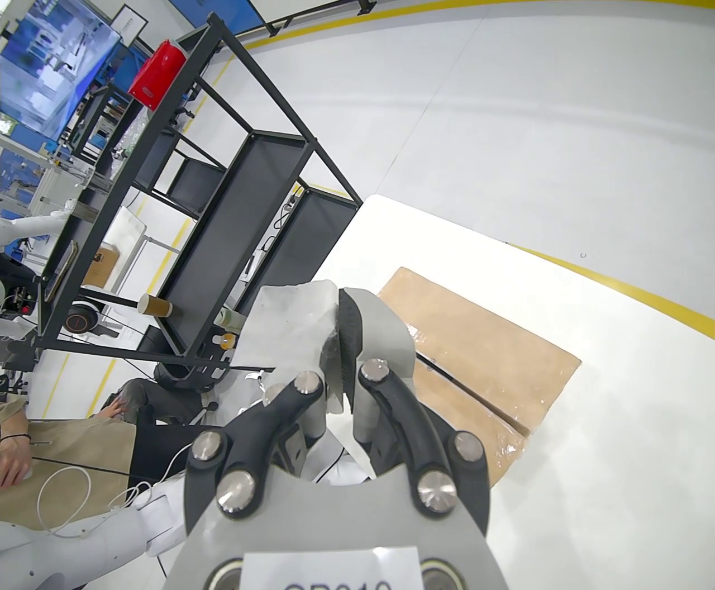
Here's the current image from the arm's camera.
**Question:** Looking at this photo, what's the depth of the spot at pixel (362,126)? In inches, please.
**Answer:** 73.5 in from the camera.

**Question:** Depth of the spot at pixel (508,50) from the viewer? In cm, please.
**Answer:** The depth is 142.2 cm.

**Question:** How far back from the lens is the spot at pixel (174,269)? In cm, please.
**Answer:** Looks like 100.2 cm.

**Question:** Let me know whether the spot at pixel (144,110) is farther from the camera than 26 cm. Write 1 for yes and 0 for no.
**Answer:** 1

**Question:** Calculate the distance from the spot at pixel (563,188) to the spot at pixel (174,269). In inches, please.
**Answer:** roughly 64.2 in

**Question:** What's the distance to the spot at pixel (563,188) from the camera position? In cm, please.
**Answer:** Close to 110.1 cm.

